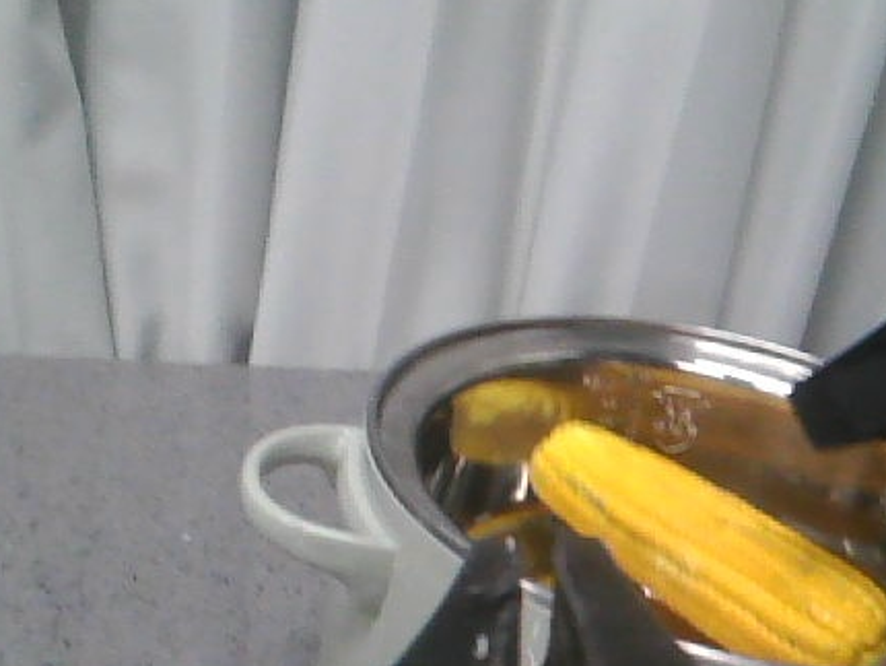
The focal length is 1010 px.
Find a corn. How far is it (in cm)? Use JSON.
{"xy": [746, 578], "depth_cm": 36.3}
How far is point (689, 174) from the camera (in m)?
0.660
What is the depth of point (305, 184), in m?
0.615
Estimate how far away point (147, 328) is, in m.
0.653
